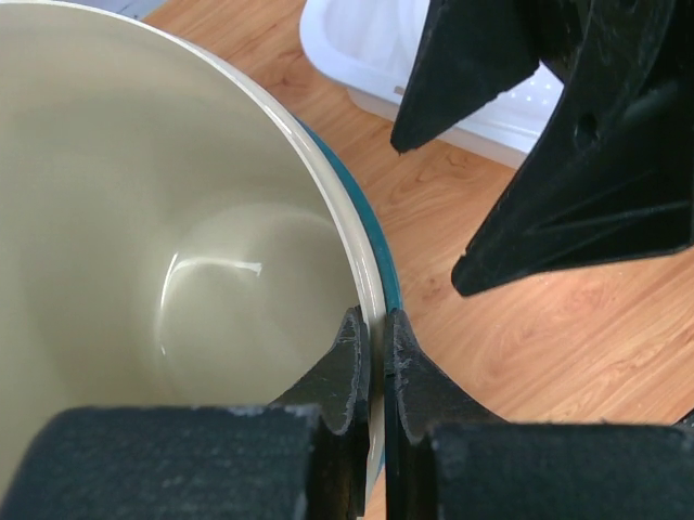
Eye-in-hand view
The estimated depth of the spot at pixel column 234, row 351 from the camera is 23.5 cm.
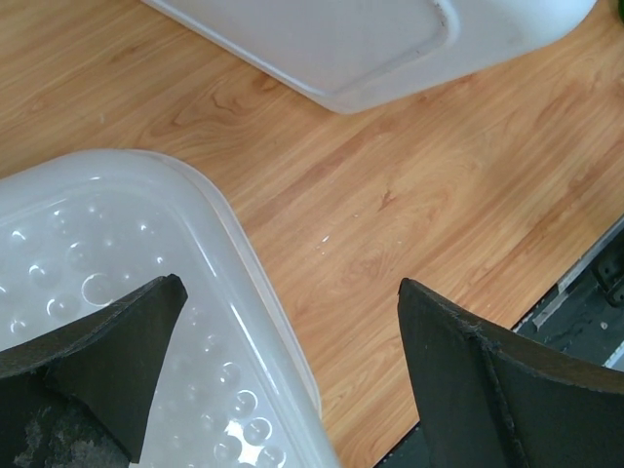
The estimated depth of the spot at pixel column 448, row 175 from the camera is 44.7 cm.
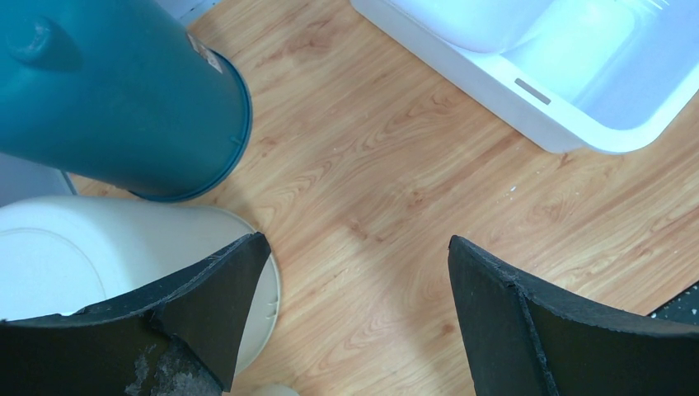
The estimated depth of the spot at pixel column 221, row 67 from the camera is 47.4 cm.
